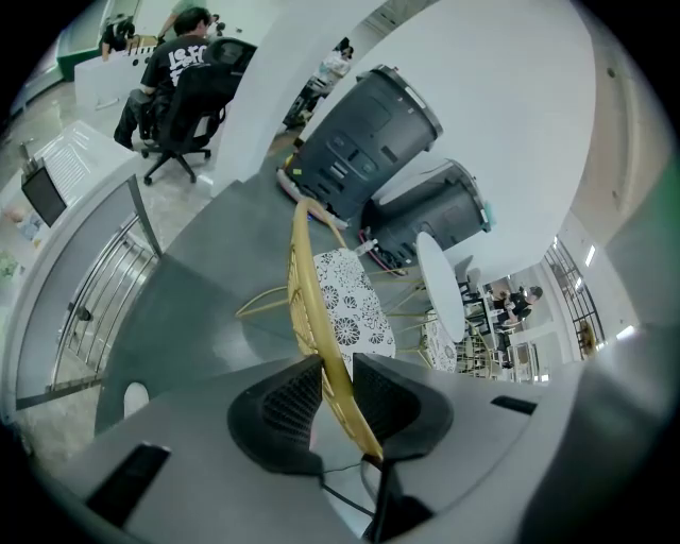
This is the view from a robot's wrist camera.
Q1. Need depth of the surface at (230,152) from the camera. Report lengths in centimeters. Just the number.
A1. 71.0

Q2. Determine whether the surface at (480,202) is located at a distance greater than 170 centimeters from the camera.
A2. no

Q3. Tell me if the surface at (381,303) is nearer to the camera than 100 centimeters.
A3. no

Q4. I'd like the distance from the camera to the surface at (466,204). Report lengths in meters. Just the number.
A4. 0.910

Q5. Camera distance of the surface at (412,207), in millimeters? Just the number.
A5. 1154

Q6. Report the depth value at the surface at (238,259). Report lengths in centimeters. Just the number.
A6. 74.5

